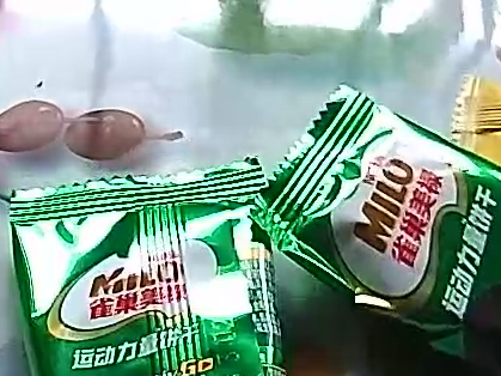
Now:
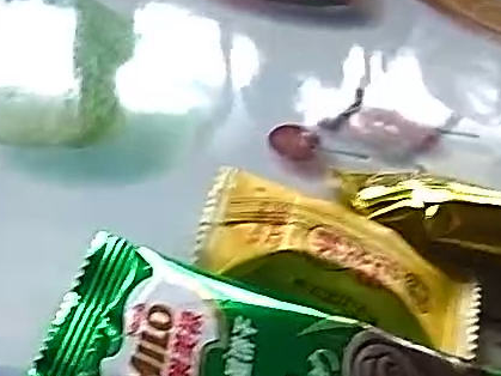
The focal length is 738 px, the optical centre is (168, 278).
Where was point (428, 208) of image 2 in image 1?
out of view
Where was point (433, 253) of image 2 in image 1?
out of view
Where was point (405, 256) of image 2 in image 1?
out of view
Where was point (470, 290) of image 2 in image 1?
out of view
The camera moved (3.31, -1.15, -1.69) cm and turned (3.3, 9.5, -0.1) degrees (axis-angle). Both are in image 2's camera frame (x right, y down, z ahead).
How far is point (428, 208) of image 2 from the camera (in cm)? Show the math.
Same point in image 1: out of view, so can't triangulate
Depth: about 20.3 cm
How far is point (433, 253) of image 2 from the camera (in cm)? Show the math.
Same point in image 1: out of view, so can't triangulate
Depth: about 20.3 cm
